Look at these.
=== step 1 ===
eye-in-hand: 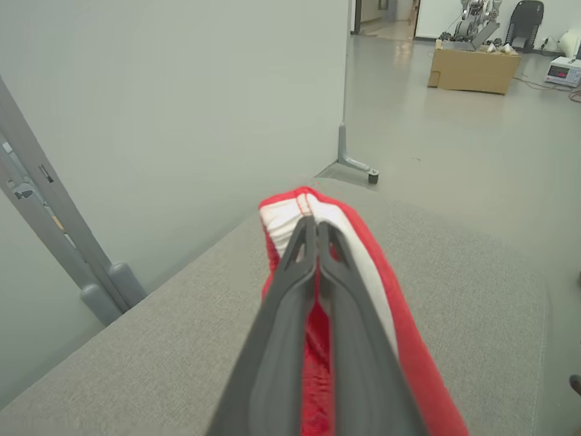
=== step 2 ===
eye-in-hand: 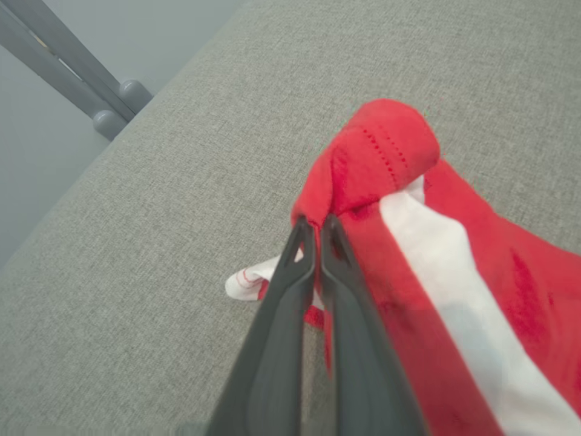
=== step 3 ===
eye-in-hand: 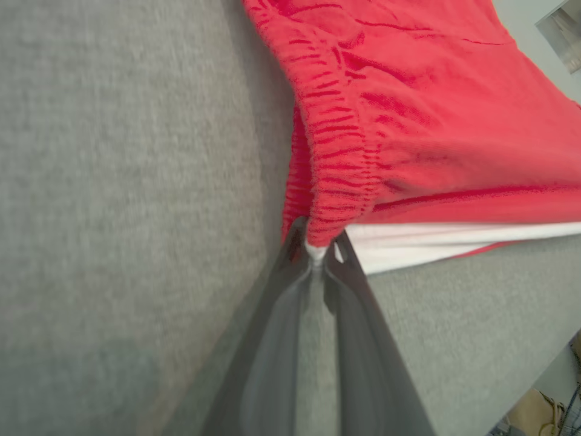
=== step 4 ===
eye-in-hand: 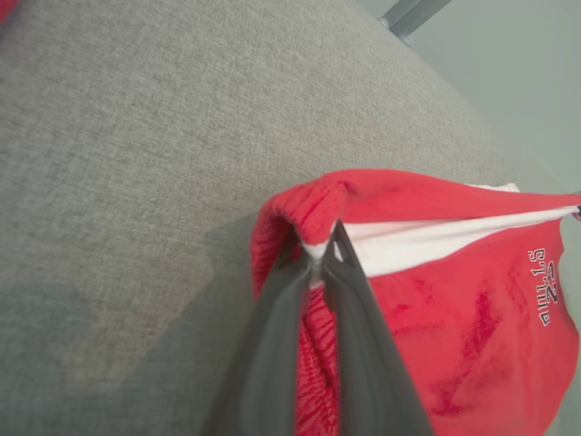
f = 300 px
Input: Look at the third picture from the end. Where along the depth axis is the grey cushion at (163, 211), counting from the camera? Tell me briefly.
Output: Maybe 0.187 meters.
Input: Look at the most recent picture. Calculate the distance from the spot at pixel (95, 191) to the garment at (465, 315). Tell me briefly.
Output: Roughly 0.202 meters in a straight line.
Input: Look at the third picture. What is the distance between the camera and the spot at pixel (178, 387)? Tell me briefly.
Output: That's 0.076 meters.
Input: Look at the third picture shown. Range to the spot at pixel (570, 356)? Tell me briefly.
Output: Around 0.746 meters.
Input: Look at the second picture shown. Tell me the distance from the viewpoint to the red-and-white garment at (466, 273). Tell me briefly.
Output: Approximately 0.069 meters.
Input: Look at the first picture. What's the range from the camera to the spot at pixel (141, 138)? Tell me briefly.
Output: Close to 0.619 meters.
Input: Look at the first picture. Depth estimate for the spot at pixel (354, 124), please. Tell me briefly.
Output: It's about 1.809 meters away.
